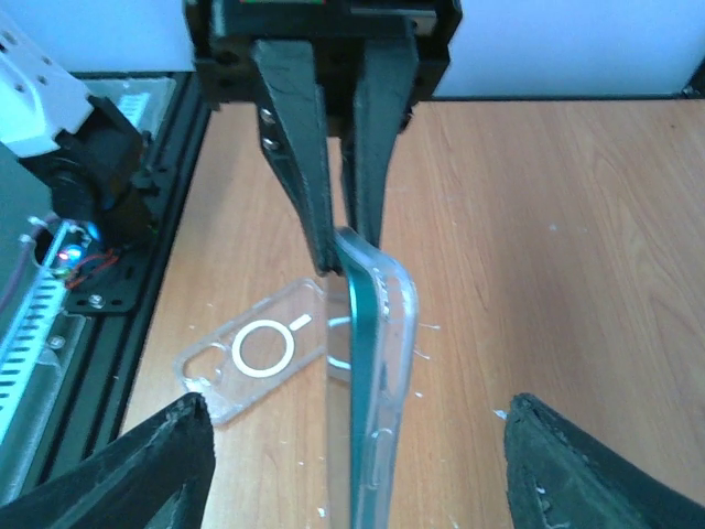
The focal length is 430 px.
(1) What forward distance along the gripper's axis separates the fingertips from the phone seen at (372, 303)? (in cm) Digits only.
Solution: 3.1
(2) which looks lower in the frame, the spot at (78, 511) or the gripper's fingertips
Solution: the spot at (78, 511)
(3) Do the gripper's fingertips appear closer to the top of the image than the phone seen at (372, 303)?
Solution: no
